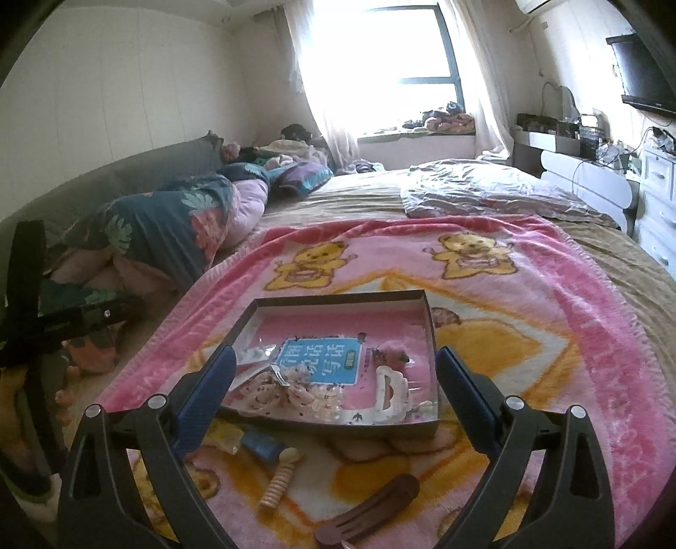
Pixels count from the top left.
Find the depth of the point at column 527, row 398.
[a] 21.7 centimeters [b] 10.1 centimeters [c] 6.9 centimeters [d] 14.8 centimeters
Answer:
a
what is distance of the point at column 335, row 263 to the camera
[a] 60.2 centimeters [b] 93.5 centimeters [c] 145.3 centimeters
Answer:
a
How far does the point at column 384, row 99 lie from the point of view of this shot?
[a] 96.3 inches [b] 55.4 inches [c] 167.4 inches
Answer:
a
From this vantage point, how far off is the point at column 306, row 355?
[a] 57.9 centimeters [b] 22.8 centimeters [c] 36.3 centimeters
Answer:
c
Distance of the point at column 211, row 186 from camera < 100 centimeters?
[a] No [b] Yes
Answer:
b
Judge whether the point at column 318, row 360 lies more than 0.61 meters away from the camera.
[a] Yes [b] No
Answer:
b
